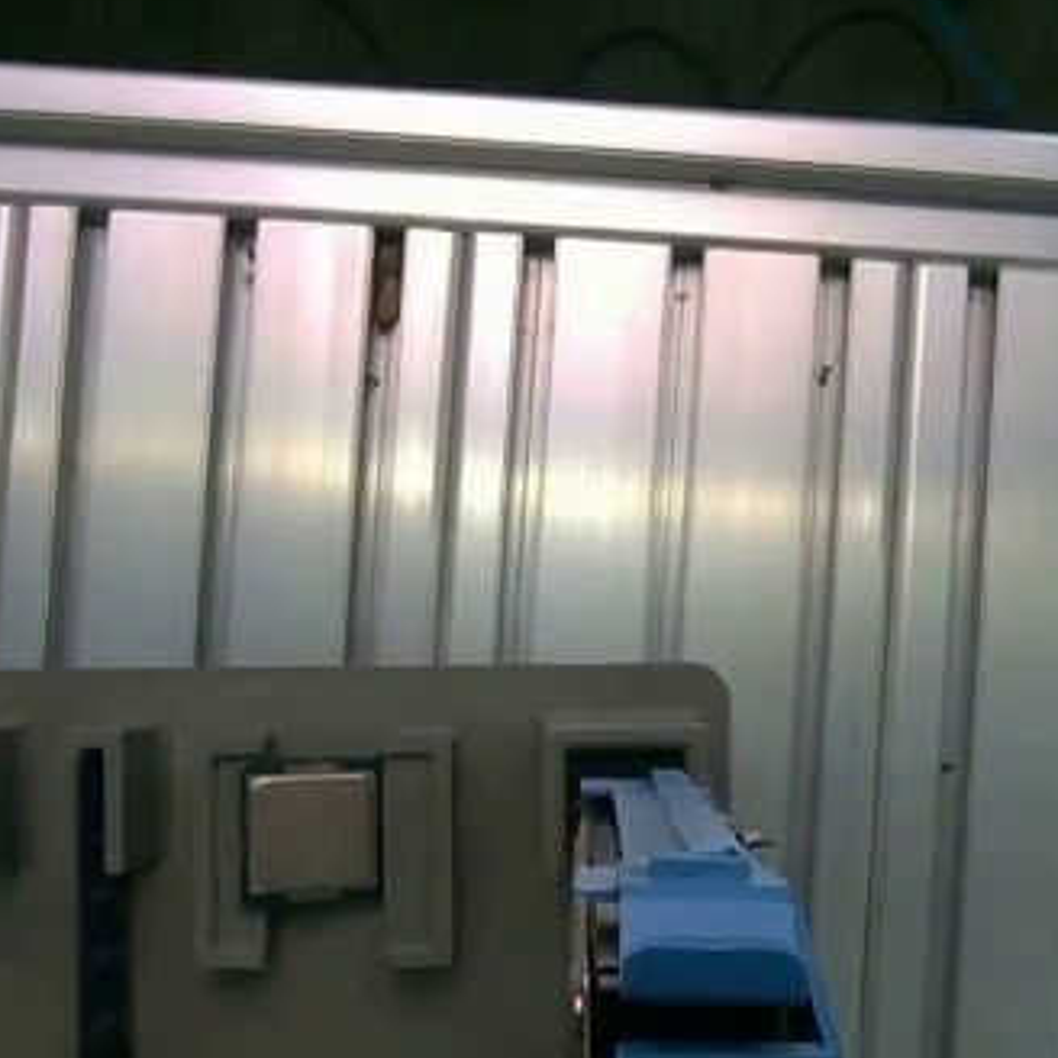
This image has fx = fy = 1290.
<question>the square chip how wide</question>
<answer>3.3 cm</answer>
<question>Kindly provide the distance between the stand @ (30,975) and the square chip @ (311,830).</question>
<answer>8.4 cm</answer>
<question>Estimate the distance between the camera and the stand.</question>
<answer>32.8 cm</answer>
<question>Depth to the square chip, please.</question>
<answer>32.1 cm</answer>
